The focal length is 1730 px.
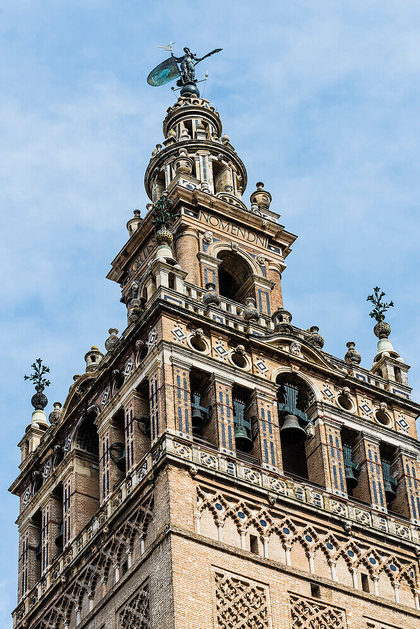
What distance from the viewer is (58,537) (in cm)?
5073

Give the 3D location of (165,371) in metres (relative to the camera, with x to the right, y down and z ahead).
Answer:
(-1.23, 1.57, 47.34)

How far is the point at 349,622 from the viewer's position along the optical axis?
1769 inches

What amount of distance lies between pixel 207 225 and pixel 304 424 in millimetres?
9008

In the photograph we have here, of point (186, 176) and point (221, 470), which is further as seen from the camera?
point (186, 176)

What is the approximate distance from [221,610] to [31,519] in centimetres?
1143

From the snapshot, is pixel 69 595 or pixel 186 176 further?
pixel 186 176

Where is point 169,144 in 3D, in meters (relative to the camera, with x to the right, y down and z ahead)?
(-1.45, -6.01, 60.98)

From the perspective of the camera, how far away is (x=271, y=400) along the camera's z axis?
4910cm

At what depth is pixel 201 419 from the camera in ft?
157

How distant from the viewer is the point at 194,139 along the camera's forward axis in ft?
200

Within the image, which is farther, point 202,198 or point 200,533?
point 202,198

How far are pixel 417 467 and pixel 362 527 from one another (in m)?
4.01

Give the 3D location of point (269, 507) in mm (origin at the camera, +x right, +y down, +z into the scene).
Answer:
(1599, 5169, 46087)

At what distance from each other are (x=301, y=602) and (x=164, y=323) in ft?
29.4

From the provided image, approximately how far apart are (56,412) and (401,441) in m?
11.1

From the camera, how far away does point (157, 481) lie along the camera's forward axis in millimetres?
45166

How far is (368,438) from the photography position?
50336 mm

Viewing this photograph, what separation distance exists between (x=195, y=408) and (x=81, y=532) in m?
4.75

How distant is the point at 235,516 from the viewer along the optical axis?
4515 centimetres

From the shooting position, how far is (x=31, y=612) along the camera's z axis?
162 feet
